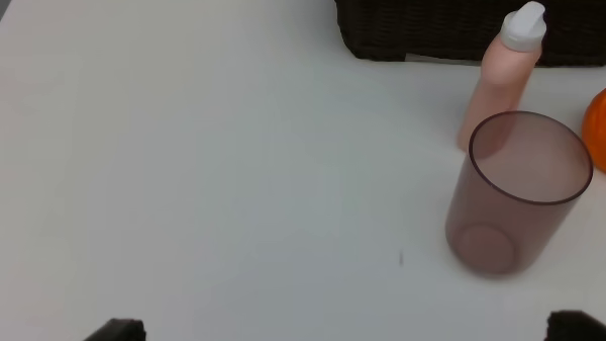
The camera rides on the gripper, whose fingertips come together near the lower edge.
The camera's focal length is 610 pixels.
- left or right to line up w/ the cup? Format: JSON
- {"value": "right"}
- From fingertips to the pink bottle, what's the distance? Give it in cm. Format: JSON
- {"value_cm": 32.3}
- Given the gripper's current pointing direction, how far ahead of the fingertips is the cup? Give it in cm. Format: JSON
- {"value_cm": 24.9}
